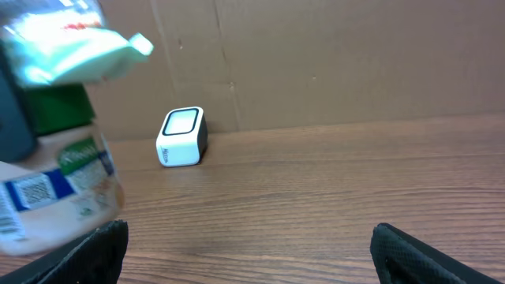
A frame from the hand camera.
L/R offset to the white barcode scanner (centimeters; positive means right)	-13.9
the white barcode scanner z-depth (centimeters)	50.7
